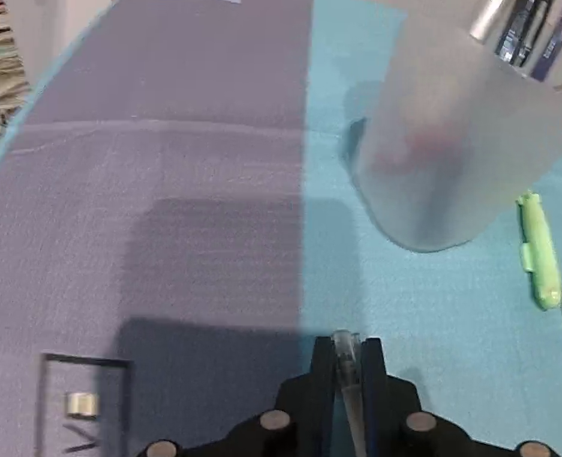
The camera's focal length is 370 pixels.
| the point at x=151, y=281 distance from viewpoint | 5.3 in. |
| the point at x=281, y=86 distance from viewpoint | 7.8 in. |
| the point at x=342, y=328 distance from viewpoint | 5.2 in. |
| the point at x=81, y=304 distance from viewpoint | 5.0 in. |
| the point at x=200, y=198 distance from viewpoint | 6.1 in. |
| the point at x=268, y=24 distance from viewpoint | 9.2 in. |
